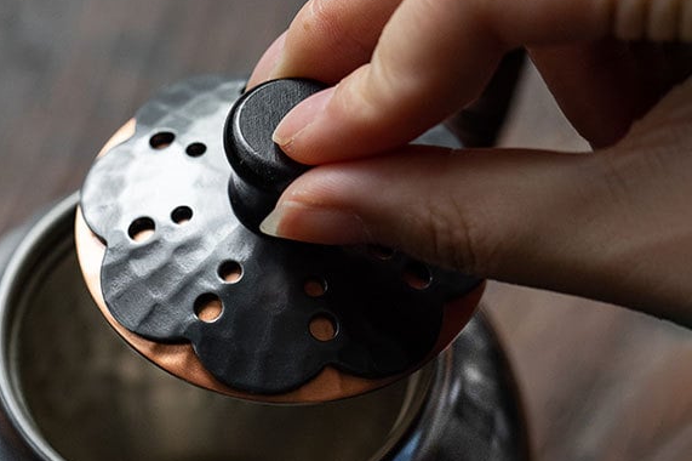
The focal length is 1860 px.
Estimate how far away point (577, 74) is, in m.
0.34
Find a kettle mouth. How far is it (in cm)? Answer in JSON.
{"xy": [166, 413], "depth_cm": 42.9}
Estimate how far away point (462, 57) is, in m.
0.29
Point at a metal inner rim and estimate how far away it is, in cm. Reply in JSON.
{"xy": [17, 409], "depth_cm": 33.4}
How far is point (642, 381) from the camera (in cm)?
43.7
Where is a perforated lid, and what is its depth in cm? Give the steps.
Location: (240, 271)
Endpoints: (98, 158), (415, 369)
Size in the image = √((415 − 98)² + (369 − 158)²) = 381 px
Physical size ≈ 6.4 cm
Distance = focal length × physical size / size in the image = 1860 × 6.4 / 381 = 31.2 cm
